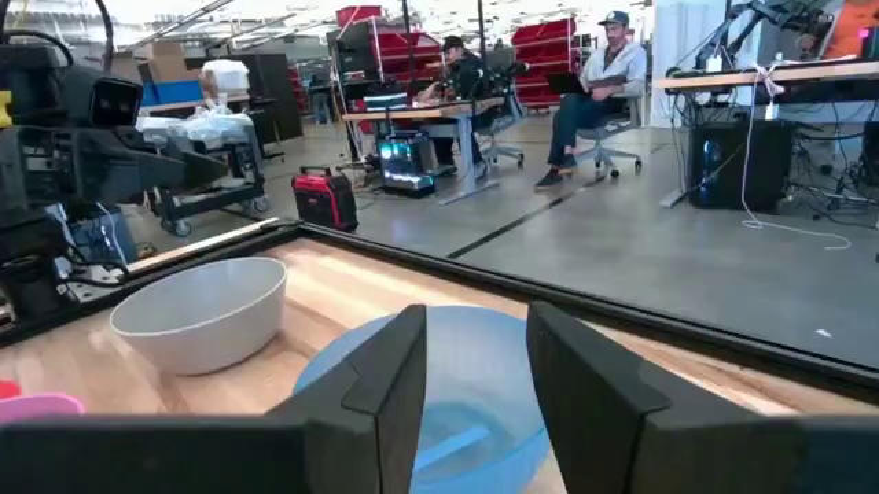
### Robot, how far forward along the tool axis is the pink bowl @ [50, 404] from your fingertips? In cm, please. Answer in JSON.
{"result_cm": 17.9}

### In the image from the wrist camera, what shift lines the gripper up on the pink bowl? In cm, please. Answer in JSON. Count right and up as positive.
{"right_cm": -31.3, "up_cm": -17.9}

